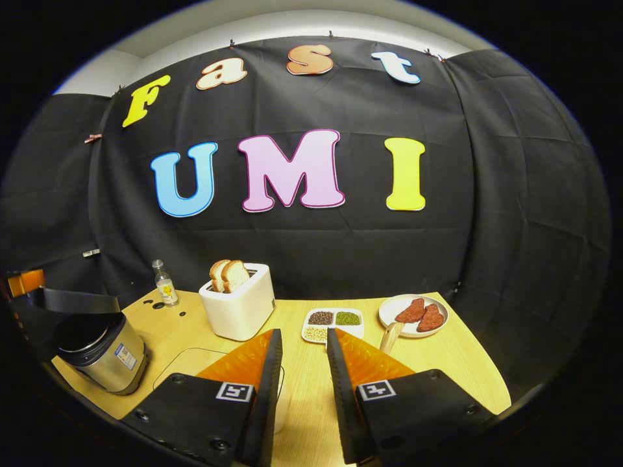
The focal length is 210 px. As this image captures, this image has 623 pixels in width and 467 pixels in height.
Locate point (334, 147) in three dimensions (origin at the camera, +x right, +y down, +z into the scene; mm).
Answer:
(81, -332, 648)

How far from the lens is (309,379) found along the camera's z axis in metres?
0.311

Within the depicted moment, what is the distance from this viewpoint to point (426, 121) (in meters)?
0.617

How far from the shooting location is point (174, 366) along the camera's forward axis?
29.5cm

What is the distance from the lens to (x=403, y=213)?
2.252 ft

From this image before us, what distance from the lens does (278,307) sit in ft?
2.024

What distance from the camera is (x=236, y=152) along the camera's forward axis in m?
0.650

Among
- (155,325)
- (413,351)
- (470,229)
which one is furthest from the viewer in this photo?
(470,229)

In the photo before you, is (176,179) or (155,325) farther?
(176,179)

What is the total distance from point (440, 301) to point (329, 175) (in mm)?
589

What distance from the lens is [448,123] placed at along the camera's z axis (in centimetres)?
61.2

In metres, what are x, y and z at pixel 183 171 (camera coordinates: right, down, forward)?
(-0.488, -0.276, 0.657)

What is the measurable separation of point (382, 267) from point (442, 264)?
0.280 meters

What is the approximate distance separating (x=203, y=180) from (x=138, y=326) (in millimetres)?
627

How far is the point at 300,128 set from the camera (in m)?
0.634

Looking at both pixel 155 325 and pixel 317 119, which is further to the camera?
pixel 317 119

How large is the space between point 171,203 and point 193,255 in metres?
0.257

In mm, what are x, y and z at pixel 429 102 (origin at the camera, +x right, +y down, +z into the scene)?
(509, -631, 597)

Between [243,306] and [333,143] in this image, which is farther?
[333,143]

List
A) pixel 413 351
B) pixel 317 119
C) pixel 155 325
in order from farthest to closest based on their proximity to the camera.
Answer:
1. pixel 317 119
2. pixel 155 325
3. pixel 413 351

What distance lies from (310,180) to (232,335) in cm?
57.8

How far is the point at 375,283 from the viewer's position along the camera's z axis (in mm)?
736

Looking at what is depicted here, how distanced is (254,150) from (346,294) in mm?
684
